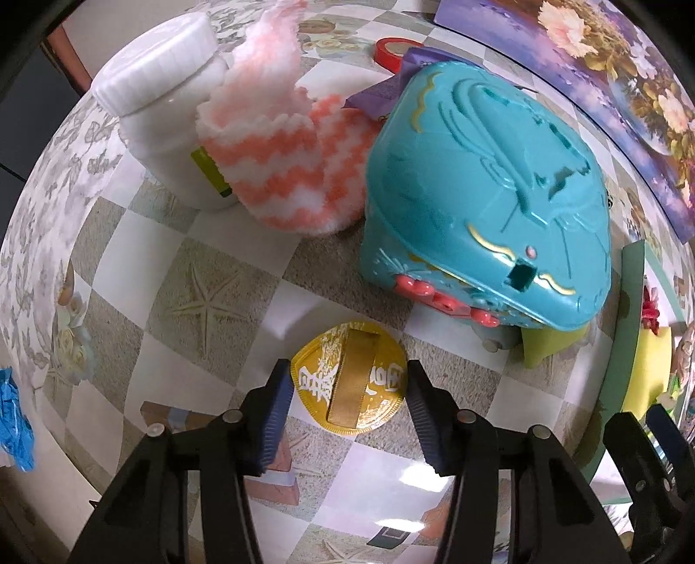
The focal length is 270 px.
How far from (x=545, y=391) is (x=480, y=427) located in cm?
10.6

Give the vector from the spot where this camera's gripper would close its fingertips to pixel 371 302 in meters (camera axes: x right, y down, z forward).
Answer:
(0.013, -0.032, 0.001)

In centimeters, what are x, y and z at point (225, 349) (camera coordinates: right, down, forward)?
(-6.1, 2.6, 12.4)

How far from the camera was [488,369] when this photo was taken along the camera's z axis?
12.9cm

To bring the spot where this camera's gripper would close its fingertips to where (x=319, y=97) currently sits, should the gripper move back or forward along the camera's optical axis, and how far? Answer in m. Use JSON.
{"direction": "forward", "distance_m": 0.019}

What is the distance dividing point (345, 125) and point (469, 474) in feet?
0.561

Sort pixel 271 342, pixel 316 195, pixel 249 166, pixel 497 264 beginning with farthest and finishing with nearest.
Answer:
pixel 271 342 > pixel 316 195 > pixel 249 166 > pixel 497 264

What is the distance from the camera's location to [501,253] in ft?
0.159

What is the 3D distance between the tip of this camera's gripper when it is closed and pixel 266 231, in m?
0.082

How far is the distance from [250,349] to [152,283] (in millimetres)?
75

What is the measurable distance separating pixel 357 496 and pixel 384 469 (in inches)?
0.90

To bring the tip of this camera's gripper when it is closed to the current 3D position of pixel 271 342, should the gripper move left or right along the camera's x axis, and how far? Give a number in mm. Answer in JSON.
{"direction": "left", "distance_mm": 36}

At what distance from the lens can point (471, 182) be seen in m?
0.049

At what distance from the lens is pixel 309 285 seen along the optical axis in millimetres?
131

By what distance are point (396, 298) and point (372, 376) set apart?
0.043m

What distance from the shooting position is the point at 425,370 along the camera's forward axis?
12.8 cm

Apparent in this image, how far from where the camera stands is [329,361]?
0.110 metres

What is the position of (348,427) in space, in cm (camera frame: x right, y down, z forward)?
(0.1, 5.6, 10.5)

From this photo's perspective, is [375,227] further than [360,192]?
No

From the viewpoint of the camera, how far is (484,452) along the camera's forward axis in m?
0.058

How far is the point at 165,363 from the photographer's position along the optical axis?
12.1cm

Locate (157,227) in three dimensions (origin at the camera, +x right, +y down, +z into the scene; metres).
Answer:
(-0.118, -0.044, 0.132)

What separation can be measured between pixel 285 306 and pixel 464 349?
96mm

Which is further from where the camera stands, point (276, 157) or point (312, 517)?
point (312, 517)

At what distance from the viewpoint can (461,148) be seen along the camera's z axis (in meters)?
0.050

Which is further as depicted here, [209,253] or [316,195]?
[209,253]

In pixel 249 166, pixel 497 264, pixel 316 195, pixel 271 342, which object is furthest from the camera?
pixel 271 342
